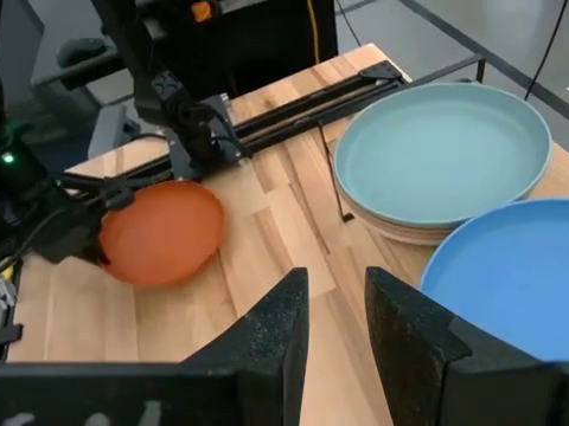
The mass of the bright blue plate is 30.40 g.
<question>How far back from the lens is point <500, 21>?</question>
<answer>~88.8 inches</answer>
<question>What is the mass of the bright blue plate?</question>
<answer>30.40 g</answer>
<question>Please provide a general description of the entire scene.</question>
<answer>A light wooden work surface holds several round plates, including a pale teal one and a bright blue one on the right. On the left, a black robotic gripper is beside an orange plate, and black rails and cables are visible near the back. The dark jaws of another gripper extend into the foreground.</answer>
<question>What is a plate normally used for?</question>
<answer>Serving or holding food</answer>
<question>closer to camera: point <75, 341> or point <420, 388>?</question>
<answer>point <420, 388></answer>
<question>Please identify which of the bright blue plate at <544, 278> and point <218, 113> is nearest the camera.</question>
<answer>the bright blue plate at <544, 278></answer>
<question>how far apart point <6, 189> and point <500, 21></question>
<answer>~105.8 inches</answer>
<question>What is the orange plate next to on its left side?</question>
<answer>A black robotic gripper</answer>
